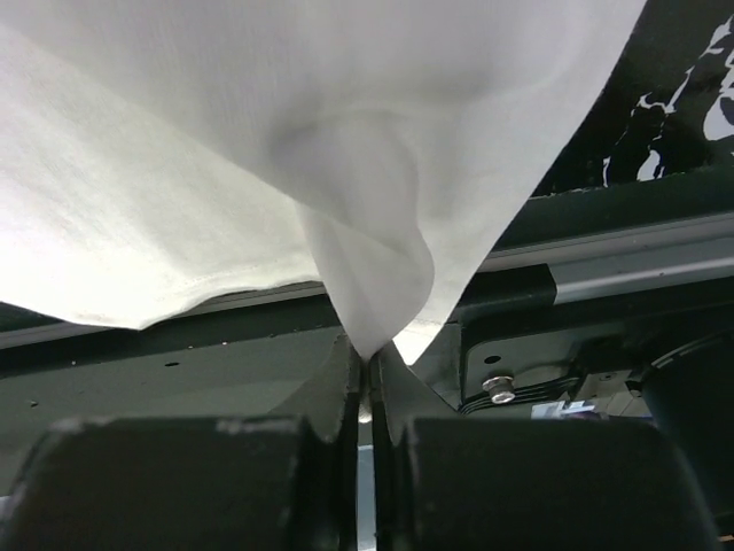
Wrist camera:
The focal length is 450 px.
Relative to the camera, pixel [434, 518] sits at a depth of 3.0cm.
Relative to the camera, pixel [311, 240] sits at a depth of 12.3cm.
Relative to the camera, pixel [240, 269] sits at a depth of 13.6cm.
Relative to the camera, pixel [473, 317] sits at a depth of 16.0cm.
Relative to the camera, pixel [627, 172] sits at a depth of 11.6cm.
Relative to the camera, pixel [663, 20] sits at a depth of 8.6cm.
